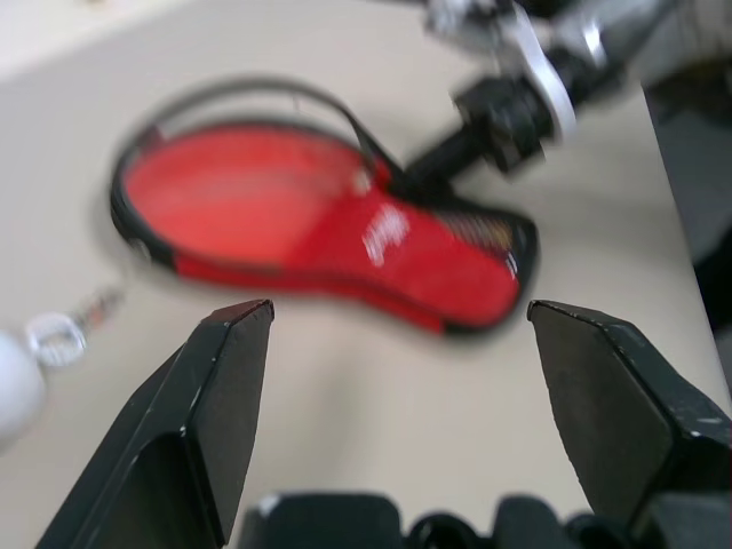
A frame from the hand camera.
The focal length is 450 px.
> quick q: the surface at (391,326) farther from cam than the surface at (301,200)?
no
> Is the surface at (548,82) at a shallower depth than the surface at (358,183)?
yes
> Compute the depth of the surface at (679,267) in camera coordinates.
It's 11.1 in away.
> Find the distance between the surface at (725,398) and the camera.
Its depth is about 8.5 in.
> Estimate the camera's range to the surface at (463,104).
I'd say 9.9 in.
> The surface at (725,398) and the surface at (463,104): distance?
It comes to 7.9 in.
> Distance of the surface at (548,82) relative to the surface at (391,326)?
Looks like 5.9 in.
